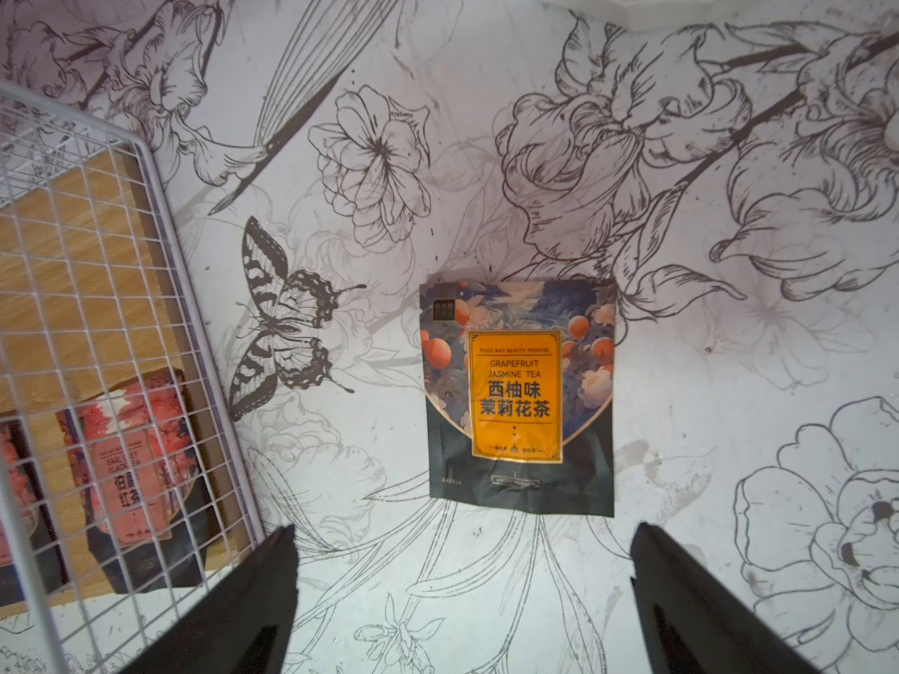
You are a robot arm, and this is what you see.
For a straight-on approach to the orange-label tea bag at <514, 357>, shift the end effector 0.019 m to the right and 0.010 m up.
Looking down the gripper's axis, the fingertips are behind the orange-label tea bag at <514, 357> by 0.073 m.
